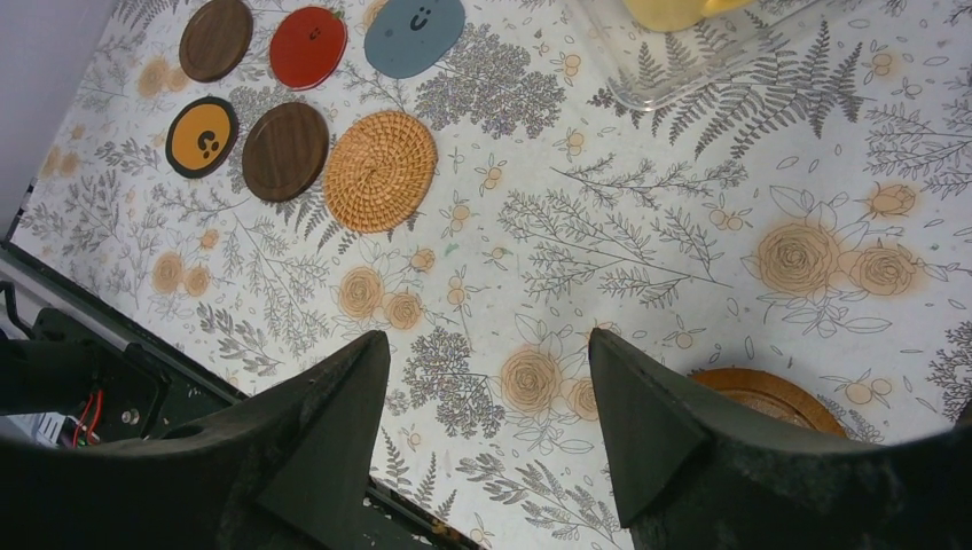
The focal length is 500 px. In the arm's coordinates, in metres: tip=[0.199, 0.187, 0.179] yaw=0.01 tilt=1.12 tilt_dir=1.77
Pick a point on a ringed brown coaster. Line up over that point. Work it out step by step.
Ringed brown coaster: at (383, 157)
Where the gripper would land: (592, 363)
Offset right in the image ≈ -0.151 m
Offset up in the image ≈ 0.160 m
Image right, in the arm's axes = (cos(yaw), sin(yaw)) = (cos(0.01), sin(0.01)) = (1.000, 0.010)
Image up, in the arm's axes = (-sin(yaw), cos(yaw)) = (-0.010, 1.000)
Move = offset right · image right + offset up · image up = -0.151 · (1.000, 0.010) + 0.160 · (-0.010, 1.000) = (-0.153, 0.158) m
Target = tip + move = (0.199, 0.187) + (-0.153, 0.158) = (0.046, 0.345) m
Length of the move = √((-0.153)² + 0.158²) = 0.220 m
Already lined up (within 0.02 m)? 0.220 ≥ 0.02, so no
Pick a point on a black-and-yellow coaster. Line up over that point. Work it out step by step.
Black-and-yellow coaster: at (204, 128)
Where the gripper would land: (592, 363)
Offset right in the image ≈ -0.354 m
Offset up in the image ≈ 0.226 m
Image right, in the arm's axes = (cos(yaw), sin(yaw)) = (cos(0.01), sin(0.01)) = (1.000, 0.010)
Image up, in the arm's axes = (-sin(yaw), cos(yaw)) = (-0.010, 1.000)
Move = offset right · image right + offset up · image up = -0.354 · (1.000, 0.010) + 0.226 · (-0.010, 1.000) = (-0.356, 0.222) m
Target = tip + move = (0.199, 0.187) + (-0.356, 0.222) = (-0.157, 0.409) m
Length of the move = √((-0.356)² + 0.222²) = 0.420 m
Already lined up (within 0.02 m)? 0.420 ≥ 0.02, so no
